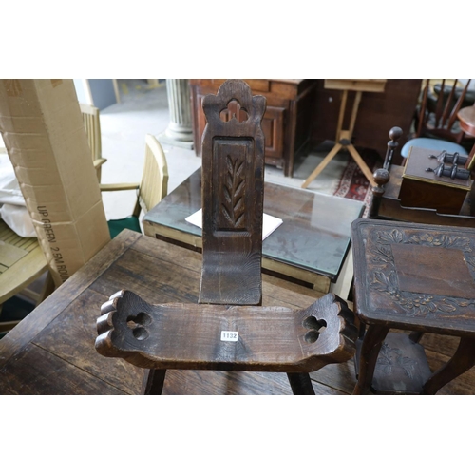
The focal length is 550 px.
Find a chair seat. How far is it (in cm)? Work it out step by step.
Position in the image: (225, 334)
Endpoints: (98, 332), (354, 338)
Size in the image = √((354 − 98)² + (338 − 332)²) = 256 px
Physical size ≈ 50.8 cm
Distance from the camera = focal length × physical size / size in the image = 550 × 50.8 / 256 = 109.1 cm
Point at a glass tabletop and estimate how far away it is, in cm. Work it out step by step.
Position in the image: (297, 229)
Endpoints: (155, 206), (349, 237)
Size in the image = √((349 − 155)² + (237 − 206)²) = 196 px
Physical size ≈ 60.1 cm
Distance from the camera = focal length × physical size / size in the image = 550 × 60.1 / 196 = 168.6 cm
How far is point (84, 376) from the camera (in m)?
1.283
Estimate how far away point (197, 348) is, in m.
1.075
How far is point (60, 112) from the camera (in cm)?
136.0
